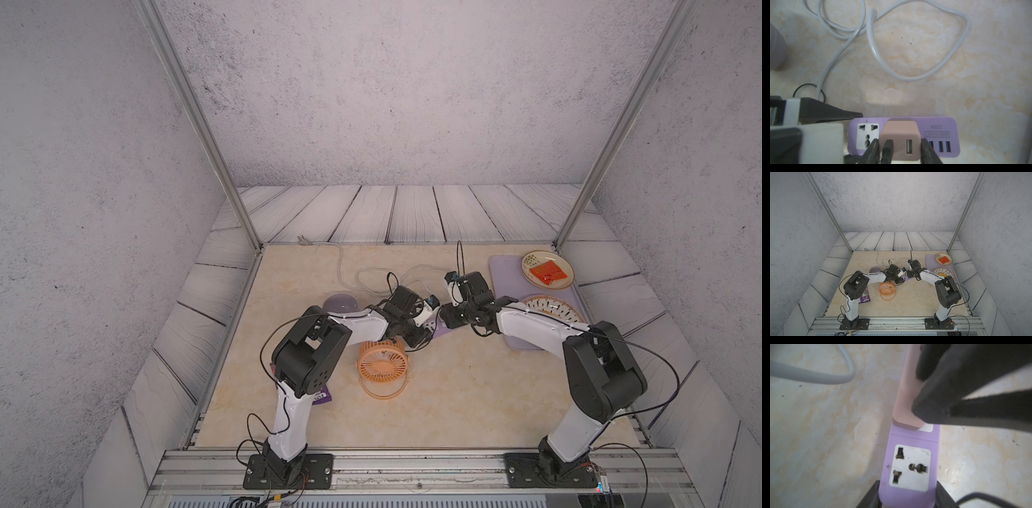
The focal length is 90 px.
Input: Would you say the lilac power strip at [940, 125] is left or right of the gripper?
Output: right
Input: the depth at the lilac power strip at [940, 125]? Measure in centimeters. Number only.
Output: 11.6
